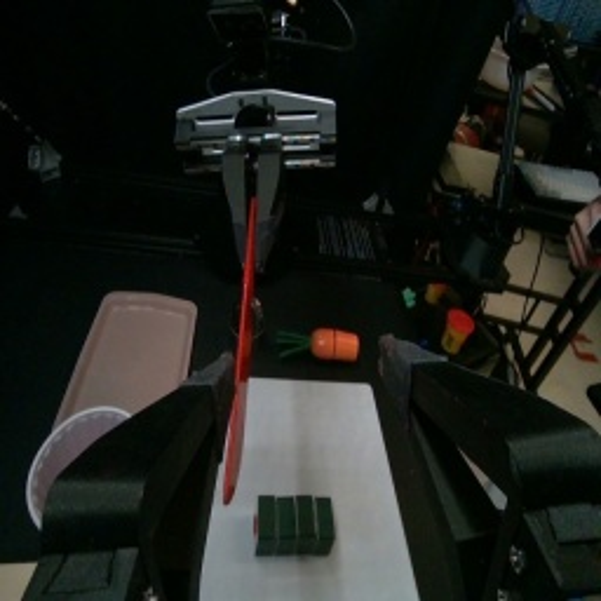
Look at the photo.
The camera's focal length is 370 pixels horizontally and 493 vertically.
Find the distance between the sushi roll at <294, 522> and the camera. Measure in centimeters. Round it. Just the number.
40
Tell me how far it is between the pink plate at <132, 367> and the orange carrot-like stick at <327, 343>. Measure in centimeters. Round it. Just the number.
28
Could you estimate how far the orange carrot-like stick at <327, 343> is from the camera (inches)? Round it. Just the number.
22
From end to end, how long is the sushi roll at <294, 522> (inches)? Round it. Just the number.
3
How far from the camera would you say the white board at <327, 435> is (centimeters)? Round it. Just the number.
52
